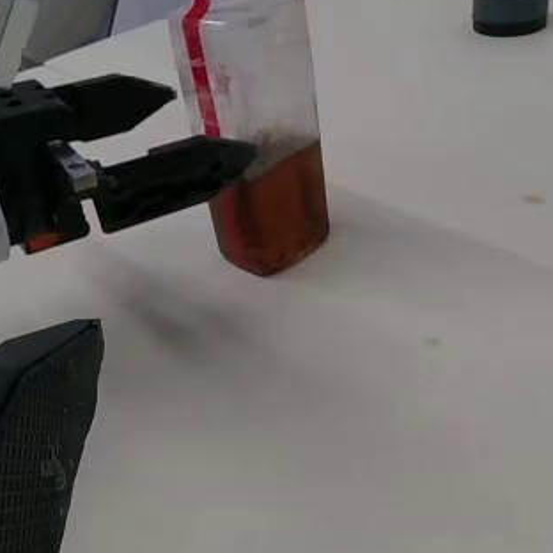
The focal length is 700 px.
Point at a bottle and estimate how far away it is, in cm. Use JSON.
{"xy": [243, 48], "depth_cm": 29.9}
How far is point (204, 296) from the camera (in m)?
0.355
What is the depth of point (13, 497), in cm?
6.9
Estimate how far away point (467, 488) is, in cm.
24.1
